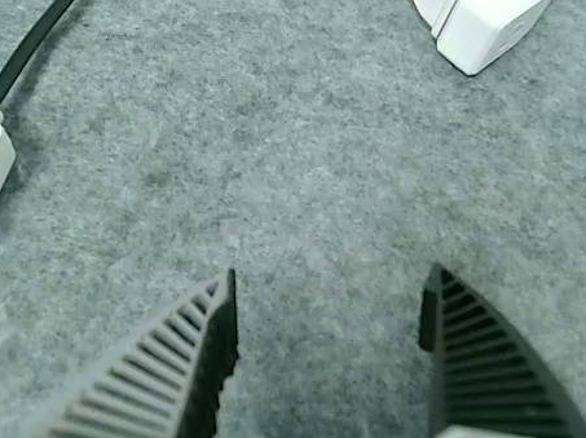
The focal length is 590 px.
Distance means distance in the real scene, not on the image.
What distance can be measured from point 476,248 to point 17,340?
0.13 metres

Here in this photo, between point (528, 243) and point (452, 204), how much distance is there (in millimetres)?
25

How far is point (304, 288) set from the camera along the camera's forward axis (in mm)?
167

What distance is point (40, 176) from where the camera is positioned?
159 millimetres

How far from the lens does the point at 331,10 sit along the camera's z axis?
0.654 feet

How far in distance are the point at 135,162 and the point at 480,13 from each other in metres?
0.12

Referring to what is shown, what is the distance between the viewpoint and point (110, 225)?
159mm

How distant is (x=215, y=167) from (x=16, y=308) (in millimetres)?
64

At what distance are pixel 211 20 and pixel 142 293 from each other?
0.09m

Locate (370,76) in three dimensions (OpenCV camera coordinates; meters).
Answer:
(0.026, -0.048, 0.193)

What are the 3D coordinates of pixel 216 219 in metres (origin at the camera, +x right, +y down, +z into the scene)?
(-0.022, 0.000, 0.168)

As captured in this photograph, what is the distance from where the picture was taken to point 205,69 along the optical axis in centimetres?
18.1

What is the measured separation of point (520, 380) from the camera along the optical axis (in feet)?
0.30

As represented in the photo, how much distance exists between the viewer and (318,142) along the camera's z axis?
18.1cm

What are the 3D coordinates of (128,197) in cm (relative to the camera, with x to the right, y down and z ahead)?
(-4.6, -0.6, 16.2)

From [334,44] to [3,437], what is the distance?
14.8 cm

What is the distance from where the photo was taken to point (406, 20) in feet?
0.67

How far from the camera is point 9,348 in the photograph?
0.15 metres
